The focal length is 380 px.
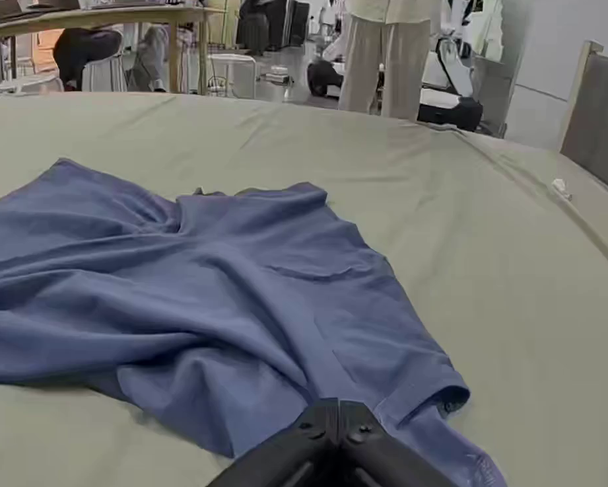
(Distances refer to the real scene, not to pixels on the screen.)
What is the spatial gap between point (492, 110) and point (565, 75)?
0.755 metres

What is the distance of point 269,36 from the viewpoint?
21.711ft

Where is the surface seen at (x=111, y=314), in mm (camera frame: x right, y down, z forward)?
(-133, 49, 237)

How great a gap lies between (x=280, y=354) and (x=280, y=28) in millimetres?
7622

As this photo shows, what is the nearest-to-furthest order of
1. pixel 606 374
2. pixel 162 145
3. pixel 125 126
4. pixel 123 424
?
pixel 123 424 < pixel 606 374 < pixel 162 145 < pixel 125 126

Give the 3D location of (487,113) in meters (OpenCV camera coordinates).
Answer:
(1.649, -1.192, 3.005)

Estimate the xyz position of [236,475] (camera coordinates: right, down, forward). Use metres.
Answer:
(-0.016, 0.050, 0.072)

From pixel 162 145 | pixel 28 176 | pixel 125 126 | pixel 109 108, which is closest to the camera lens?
pixel 28 176

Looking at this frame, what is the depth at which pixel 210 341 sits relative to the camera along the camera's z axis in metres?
0.217

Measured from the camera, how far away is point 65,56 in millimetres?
2028

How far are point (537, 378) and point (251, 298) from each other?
238 mm

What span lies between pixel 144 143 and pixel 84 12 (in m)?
1.483

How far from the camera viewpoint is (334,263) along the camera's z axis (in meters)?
0.353

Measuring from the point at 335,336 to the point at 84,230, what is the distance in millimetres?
268

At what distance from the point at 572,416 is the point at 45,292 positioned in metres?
0.417

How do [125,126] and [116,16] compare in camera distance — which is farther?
[116,16]

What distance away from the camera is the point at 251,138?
2.182ft

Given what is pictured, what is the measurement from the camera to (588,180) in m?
0.742

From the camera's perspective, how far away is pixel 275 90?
3599 millimetres

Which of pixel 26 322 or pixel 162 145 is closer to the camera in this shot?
pixel 26 322

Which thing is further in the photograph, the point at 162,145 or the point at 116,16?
the point at 116,16

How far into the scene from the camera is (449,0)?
223.8cm

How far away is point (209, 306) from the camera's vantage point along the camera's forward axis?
10.36 inches
